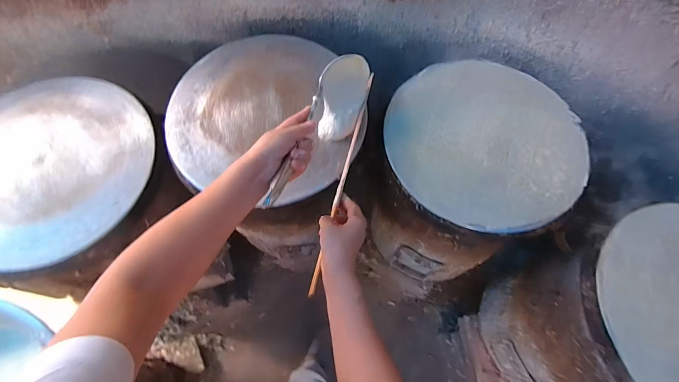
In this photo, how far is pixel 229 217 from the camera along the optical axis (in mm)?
424

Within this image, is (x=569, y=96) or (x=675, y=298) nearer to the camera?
(x=675, y=298)

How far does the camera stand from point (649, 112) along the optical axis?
0.796 meters

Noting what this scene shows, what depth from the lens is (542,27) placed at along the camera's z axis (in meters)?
0.738

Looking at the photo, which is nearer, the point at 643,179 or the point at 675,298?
the point at 675,298

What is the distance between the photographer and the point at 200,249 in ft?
1.277

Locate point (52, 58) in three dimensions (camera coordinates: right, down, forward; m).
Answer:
(-0.669, -0.309, 0.803)

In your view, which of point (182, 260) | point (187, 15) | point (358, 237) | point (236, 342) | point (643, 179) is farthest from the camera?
point (236, 342)

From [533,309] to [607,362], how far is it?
0.676 ft

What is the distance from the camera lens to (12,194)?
590 mm

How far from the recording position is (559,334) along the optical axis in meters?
0.661

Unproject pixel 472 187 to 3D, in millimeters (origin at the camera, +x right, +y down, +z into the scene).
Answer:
(235, -6, 608)

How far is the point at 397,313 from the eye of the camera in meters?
1.369

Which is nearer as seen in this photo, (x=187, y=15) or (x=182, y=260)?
(x=182, y=260)

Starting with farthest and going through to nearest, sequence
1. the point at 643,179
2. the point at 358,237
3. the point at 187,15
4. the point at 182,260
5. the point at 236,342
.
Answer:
the point at 236,342, the point at 187,15, the point at 643,179, the point at 358,237, the point at 182,260

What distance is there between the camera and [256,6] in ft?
2.526

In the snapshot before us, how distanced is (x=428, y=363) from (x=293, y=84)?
1159mm

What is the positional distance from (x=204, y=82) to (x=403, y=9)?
0.461m

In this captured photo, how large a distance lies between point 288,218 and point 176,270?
13.79 inches

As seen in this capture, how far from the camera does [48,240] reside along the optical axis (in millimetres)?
567

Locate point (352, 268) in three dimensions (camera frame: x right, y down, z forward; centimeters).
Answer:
(1.9, 10.9, 48.7)

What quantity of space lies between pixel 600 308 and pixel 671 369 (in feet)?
0.376

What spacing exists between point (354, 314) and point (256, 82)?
474mm
